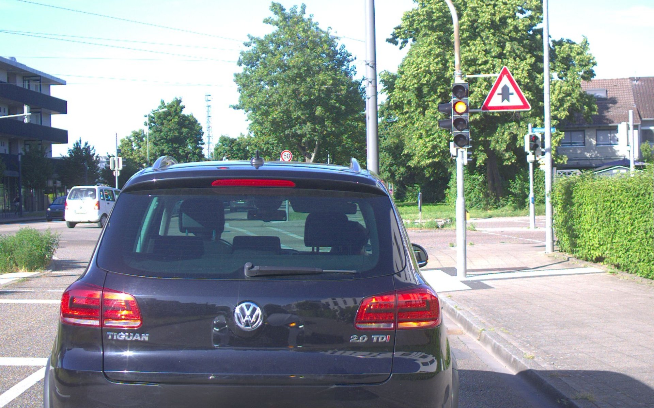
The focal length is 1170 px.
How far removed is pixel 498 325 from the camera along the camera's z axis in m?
12.5

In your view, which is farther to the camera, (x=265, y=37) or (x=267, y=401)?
(x=265, y=37)

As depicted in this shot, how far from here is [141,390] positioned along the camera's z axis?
15.1ft

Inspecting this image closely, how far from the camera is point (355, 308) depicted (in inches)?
183

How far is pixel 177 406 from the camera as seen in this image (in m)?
4.63

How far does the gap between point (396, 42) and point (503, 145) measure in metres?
7.28

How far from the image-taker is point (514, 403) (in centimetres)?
859

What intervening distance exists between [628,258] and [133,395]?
15.7 metres

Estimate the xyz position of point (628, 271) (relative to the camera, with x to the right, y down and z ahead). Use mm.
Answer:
(4794, 1131, 18408)

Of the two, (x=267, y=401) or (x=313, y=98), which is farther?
(x=313, y=98)

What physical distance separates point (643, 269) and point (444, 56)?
31.8 meters

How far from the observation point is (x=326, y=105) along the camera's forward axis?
6841 centimetres

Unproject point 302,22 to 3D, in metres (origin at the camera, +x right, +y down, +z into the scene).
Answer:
(-1.31, -10.20, 67.61)

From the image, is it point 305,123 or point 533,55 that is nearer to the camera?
point 533,55

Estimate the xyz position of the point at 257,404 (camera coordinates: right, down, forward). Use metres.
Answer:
(-0.28, 0.83, 4.74)

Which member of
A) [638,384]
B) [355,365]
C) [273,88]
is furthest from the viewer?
[273,88]

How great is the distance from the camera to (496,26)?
49629 millimetres

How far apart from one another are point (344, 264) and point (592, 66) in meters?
47.1

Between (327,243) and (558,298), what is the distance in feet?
35.5

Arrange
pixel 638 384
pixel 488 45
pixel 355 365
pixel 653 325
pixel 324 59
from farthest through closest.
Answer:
pixel 324 59
pixel 488 45
pixel 653 325
pixel 638 384
pixel 355 365

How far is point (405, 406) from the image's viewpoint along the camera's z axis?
15.7ft

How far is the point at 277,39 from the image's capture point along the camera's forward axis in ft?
226

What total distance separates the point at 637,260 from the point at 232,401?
14.6 meters
